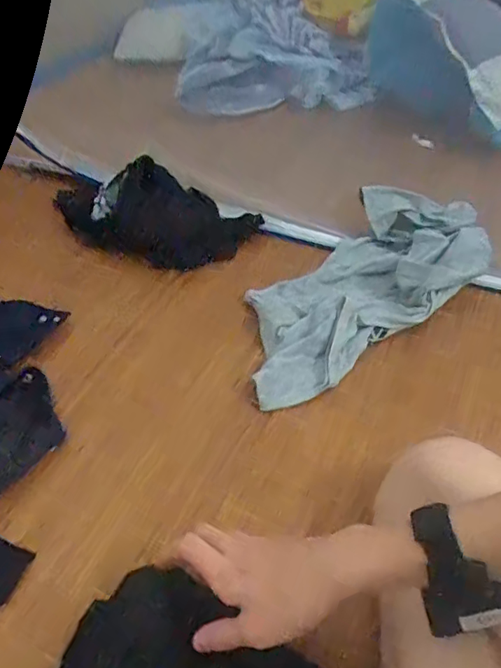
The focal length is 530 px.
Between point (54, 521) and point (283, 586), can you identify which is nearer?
point (283, 586)

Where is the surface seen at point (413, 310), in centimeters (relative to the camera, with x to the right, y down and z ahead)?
(20.9, -3.0, 68.4)

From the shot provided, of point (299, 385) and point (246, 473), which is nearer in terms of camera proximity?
point (246, 473)

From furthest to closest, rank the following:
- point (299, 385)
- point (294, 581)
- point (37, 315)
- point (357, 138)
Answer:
point (357, 138) → point (37, 315) → point (299, 385) → point (294, 581)

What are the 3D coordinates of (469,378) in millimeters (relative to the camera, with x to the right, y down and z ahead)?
(277, 56, 673)

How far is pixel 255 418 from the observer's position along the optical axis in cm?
60.6

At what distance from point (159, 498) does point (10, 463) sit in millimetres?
159

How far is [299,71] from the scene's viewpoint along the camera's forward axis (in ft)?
3.809

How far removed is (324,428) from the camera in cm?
60.7

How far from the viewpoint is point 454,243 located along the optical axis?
0.720m

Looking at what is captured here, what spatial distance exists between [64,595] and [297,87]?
1056mm

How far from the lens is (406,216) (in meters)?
0.756

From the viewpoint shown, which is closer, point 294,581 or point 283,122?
point 294,581

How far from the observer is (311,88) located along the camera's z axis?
113.7cm

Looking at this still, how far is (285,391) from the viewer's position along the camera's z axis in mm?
621

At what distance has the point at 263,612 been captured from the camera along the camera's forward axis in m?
0.370

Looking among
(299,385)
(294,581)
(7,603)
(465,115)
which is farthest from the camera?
(465,115)

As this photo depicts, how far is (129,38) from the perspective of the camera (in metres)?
1.414

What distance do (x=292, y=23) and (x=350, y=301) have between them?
2.842 ft

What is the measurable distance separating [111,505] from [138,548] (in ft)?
0.179

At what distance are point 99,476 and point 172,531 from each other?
100 millimetres

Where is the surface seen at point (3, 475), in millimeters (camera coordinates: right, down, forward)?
(-253, 145, 545)
